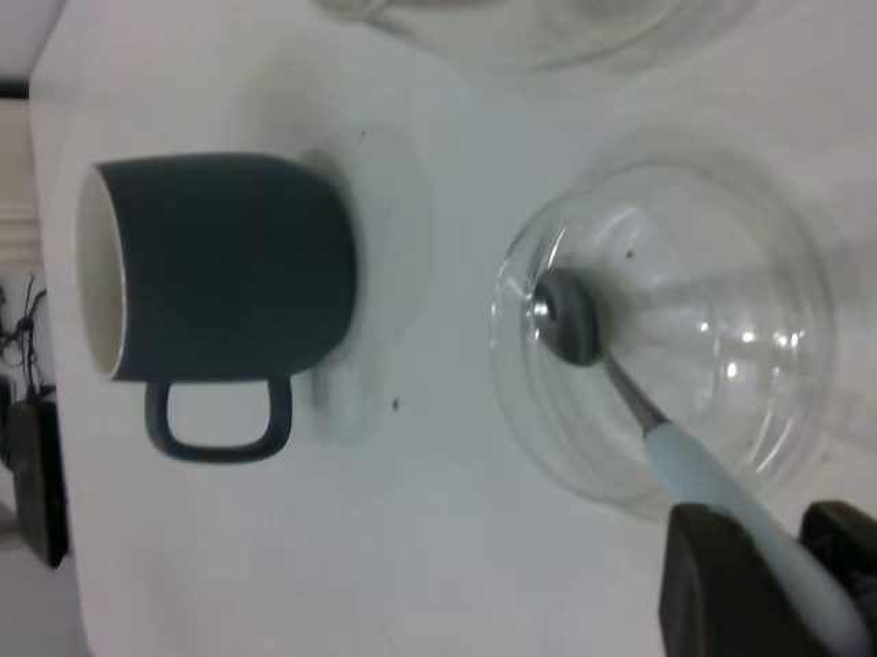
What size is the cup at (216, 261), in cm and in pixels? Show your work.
True span ≈ 11.8 cm
Opposite edges: (216, 153), (216, 461)
Apparent span = 461 − 153 = 308 px
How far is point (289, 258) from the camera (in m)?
0.300
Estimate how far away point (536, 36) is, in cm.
23.0
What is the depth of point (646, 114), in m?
0.201
